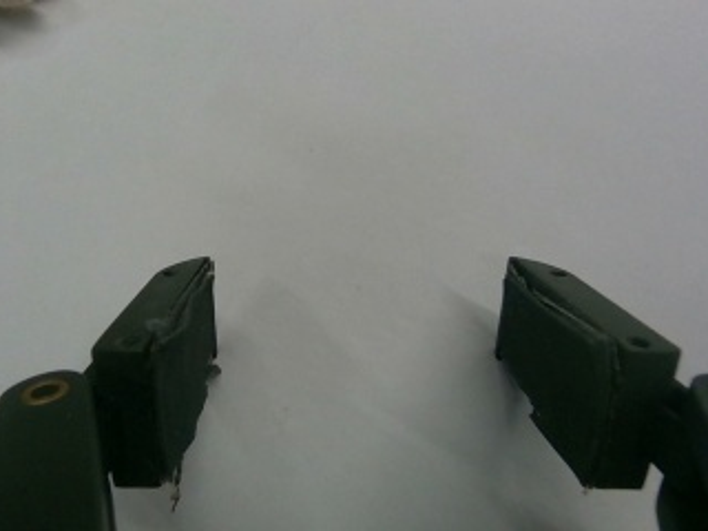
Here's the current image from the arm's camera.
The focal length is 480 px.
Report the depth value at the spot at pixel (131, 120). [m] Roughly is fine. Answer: 0.14 metres
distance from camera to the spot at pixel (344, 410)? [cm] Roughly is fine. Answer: 11 centimetres
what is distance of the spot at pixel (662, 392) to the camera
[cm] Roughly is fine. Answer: 7 centimetres
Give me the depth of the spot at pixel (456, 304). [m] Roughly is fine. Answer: 0.12 metres
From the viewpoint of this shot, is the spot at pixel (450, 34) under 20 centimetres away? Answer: yep
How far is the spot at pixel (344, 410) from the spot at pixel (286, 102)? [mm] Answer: 94 millimetres
